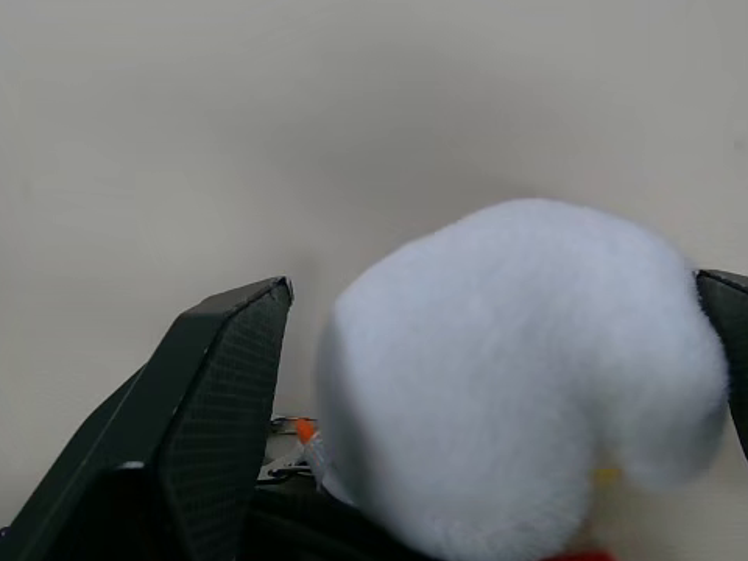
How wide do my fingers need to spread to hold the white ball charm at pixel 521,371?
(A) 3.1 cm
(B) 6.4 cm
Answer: B
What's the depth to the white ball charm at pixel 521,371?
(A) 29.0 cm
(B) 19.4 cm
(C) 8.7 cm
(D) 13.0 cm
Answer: C
